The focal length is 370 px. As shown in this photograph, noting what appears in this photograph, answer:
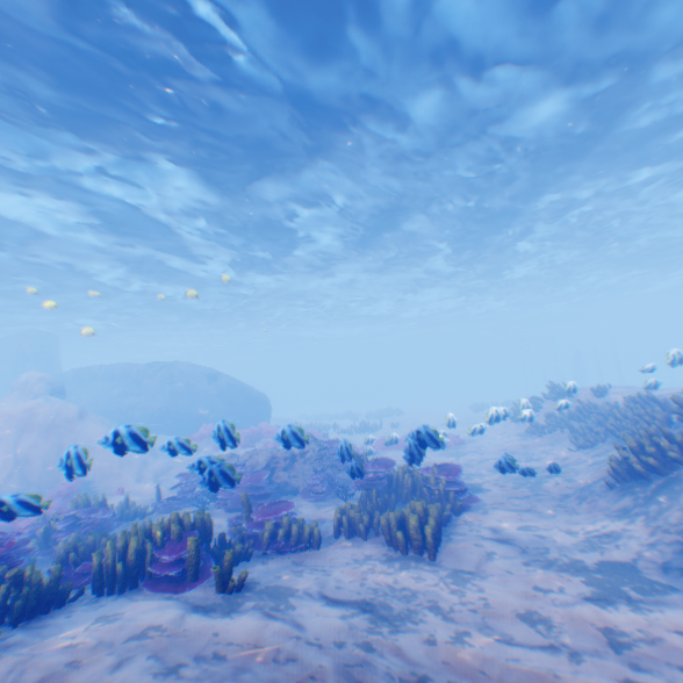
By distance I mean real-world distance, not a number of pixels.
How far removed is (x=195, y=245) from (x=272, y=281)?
9.34 metres

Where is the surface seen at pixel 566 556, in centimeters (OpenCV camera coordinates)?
(384, 369, 647)

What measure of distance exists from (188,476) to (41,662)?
8943 mm

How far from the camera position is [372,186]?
17.9m

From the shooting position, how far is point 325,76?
37.2ft

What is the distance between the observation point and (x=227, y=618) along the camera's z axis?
4404 millimetres

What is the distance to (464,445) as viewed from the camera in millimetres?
17780

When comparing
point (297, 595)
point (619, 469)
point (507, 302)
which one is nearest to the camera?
point (297, 595)

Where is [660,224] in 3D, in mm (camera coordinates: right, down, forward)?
(22926, -8441, 27120)

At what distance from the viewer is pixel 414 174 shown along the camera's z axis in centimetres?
1732

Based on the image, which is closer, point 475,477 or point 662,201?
point 475,477

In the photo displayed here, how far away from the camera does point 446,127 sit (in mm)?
14254

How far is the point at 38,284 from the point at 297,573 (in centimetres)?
3040

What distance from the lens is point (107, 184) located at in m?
15.6

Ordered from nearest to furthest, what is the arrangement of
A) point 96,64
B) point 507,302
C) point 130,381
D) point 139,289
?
point 96,64
point 130,381
point 139,289
point 507,302

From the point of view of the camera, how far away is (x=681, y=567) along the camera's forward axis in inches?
225

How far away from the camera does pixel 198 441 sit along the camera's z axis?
19.0m

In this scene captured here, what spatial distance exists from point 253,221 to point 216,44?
1052cm

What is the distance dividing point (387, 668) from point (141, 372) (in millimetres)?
29088

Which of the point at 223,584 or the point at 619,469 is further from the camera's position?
the point at 619,469

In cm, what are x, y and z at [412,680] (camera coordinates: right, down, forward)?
(69, 328, 365)

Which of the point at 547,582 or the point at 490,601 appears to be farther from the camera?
the point at 547,582

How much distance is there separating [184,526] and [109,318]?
39.3 metres
